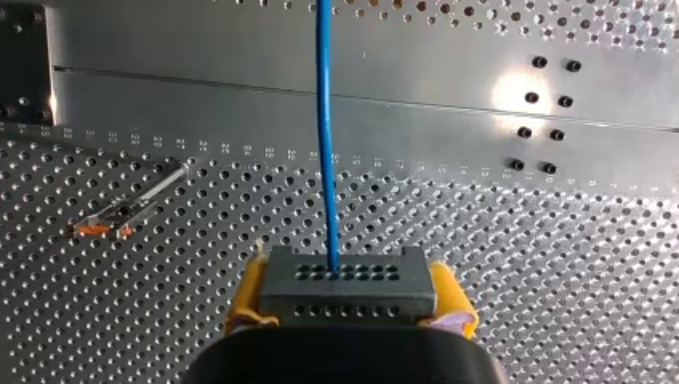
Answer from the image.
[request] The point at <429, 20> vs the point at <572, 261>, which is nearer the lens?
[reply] point at <429, 20>
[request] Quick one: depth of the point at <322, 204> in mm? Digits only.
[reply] 454
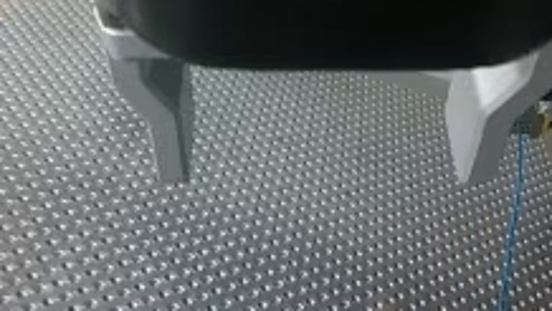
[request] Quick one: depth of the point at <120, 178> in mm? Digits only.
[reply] 716
